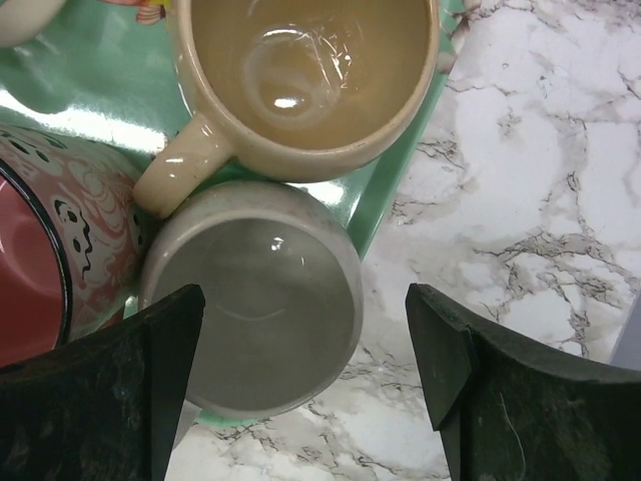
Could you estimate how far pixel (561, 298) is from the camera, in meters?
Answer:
0.269 m
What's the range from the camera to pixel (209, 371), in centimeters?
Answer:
14.7 cm
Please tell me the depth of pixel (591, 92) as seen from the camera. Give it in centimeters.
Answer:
24.7 cm
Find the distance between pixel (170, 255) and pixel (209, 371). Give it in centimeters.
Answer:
4.7 cm
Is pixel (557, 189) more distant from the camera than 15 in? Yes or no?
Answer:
No
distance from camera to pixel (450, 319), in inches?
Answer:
4.1 in
